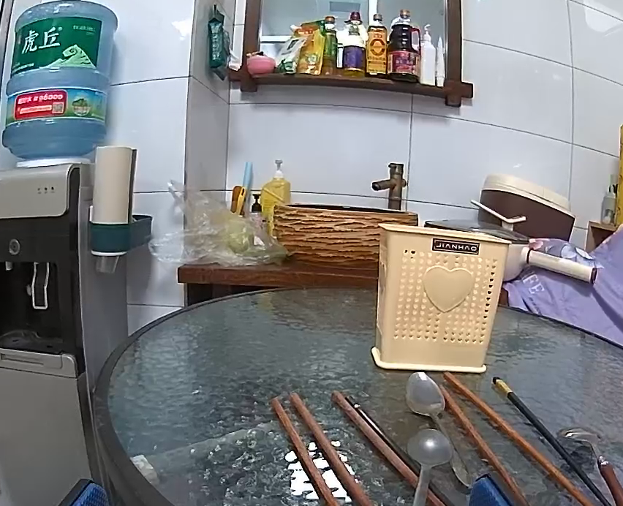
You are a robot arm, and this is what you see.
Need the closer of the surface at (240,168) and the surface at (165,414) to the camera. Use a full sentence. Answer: Between the surface at (240,168) and the surface at (165,414), the one more in the foreground is the surface at (165,414).
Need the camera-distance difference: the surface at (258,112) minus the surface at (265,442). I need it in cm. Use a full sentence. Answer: From the viewpoint, the surface at (258,112) is farther than the surface at (265,442) by approximately 113.7 cm.
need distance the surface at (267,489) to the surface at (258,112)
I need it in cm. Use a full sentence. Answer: The segment joining the surface at (267,489) and the surface at (258,112) has a length of 135.9 cm.
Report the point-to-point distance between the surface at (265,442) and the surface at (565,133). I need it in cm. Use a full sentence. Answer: The surface at (565,133) lies at a distance from the surface at (265,442) of about 155.7 cm.
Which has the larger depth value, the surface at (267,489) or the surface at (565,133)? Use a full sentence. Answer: Of the surface at (267,489) and the surface at (565,133), the camera is farther from the surface at (565,133).
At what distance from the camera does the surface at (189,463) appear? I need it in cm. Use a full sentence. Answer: Measured from the camera, the surface at (189,463) is 28.8 cm away.
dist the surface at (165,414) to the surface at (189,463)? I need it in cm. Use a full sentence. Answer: The Euclidean distance from the surface at (165,414) to the surface at (189,463) measures 8.1 cm.
